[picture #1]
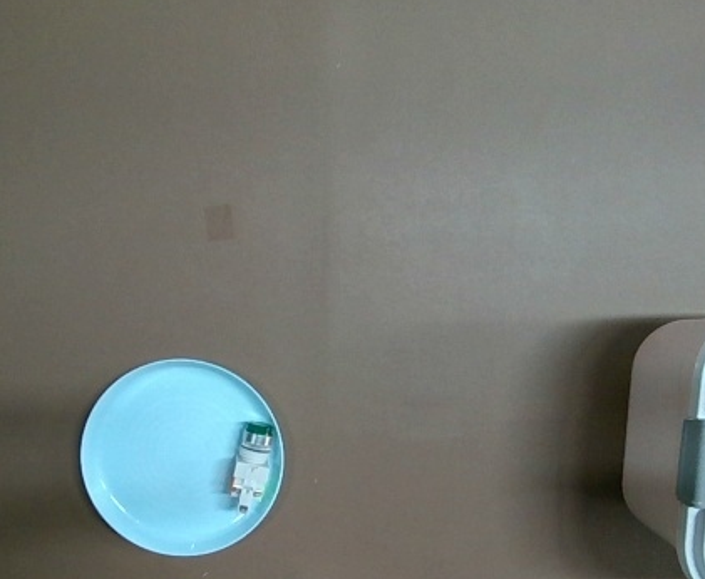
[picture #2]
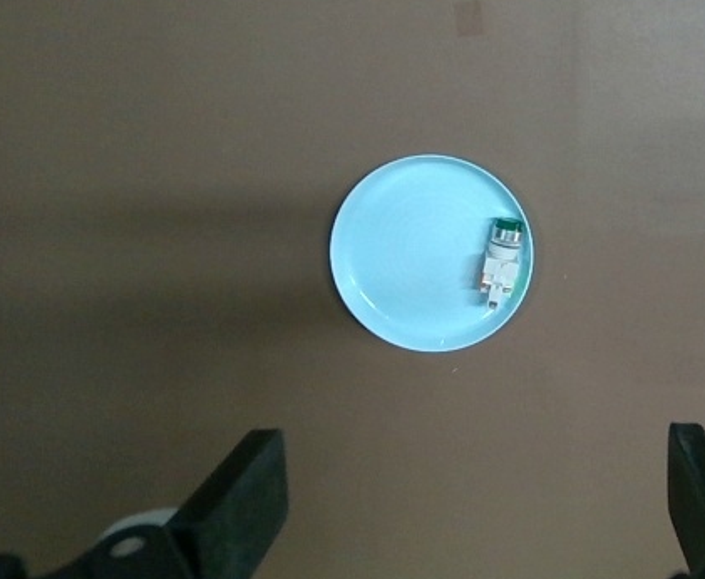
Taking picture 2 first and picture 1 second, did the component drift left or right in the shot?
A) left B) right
A) left
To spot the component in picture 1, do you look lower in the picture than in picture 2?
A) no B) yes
B) yes
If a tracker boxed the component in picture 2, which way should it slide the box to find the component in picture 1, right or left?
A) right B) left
B) left
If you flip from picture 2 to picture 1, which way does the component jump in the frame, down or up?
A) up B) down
B) down
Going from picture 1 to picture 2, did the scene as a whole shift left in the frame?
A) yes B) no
B) no
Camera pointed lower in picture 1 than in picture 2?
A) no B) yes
A) no
